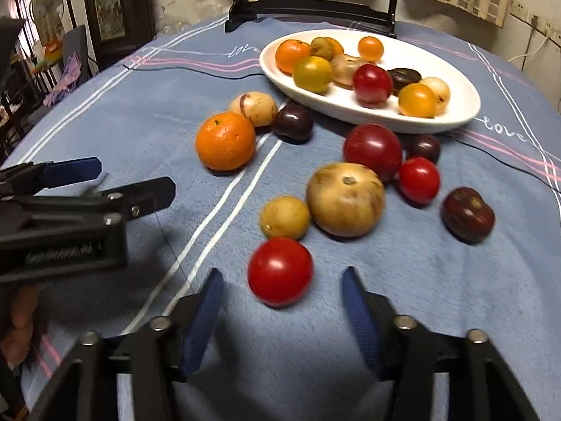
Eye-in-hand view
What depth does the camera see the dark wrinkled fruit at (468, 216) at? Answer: around 13 centimetres
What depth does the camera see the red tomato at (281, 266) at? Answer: around 11 centimetres
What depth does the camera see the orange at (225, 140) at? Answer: around 17 centimetres
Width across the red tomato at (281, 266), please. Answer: around 3 centimetres
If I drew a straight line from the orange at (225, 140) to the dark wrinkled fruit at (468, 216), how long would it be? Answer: around 17 centimetres
